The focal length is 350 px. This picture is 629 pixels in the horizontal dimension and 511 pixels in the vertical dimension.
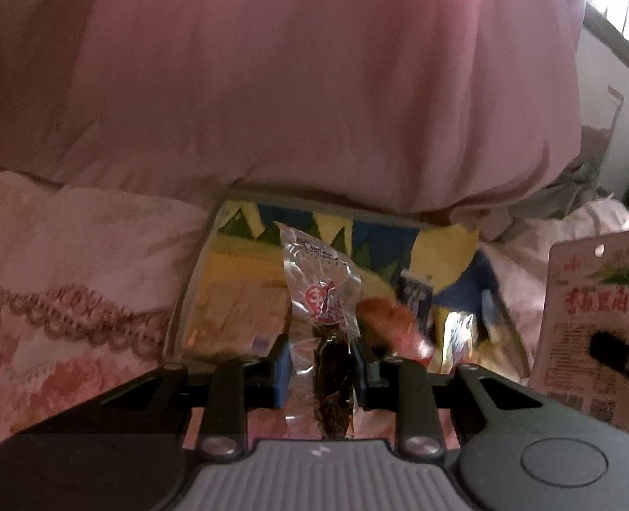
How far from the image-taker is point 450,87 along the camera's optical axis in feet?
1.37

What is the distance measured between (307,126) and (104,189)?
31.5 cm

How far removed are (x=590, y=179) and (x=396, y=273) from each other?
74.5cm

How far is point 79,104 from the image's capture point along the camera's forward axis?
0.44 m

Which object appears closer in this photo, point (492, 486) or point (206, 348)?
point (492, 486)

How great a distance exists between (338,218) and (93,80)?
458 millimetres

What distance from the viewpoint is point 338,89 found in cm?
49.1

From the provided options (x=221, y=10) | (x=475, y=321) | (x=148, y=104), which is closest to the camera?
(x=475, y=321)

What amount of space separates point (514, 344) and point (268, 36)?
54.0 cm

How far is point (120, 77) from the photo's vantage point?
43.4 cm

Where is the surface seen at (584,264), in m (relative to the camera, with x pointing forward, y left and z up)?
(0.202, -0.202, -0.006)

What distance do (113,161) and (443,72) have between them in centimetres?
49.7

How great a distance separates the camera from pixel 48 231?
324 mm

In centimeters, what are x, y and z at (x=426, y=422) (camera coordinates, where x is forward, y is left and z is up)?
(6.5, -2.4, -3.6)

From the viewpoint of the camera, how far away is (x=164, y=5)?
0.38m

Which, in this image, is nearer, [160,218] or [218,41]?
[160,218]

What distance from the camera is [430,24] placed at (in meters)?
0.38

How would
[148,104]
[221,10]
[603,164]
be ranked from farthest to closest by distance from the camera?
[603,164]
[148,104]
[221,10]

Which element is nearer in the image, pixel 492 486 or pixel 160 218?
pixel 492 486

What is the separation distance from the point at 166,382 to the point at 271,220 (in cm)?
37.0

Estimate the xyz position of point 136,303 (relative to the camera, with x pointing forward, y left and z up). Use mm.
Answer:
(284, 163, -43)

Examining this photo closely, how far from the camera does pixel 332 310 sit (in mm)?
159

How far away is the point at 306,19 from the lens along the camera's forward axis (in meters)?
0.44
